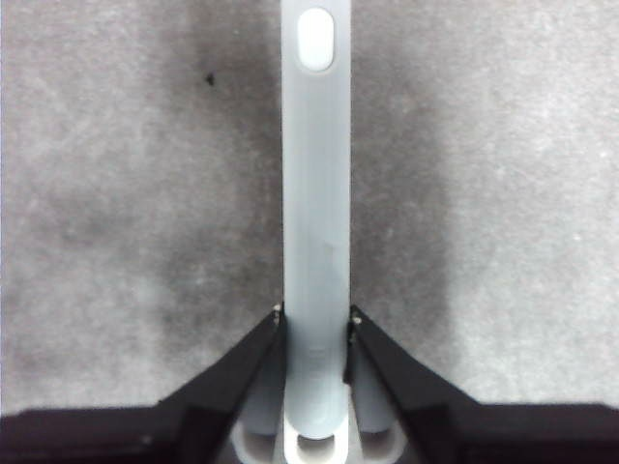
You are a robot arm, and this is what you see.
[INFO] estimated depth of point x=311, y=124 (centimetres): 10.9
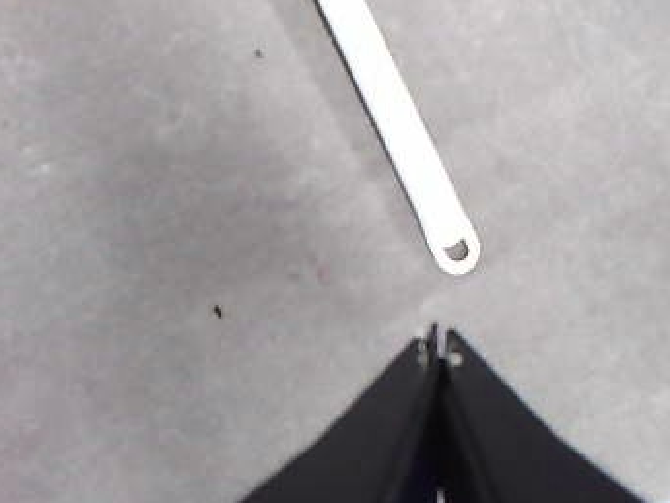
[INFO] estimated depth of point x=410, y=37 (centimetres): 40.6
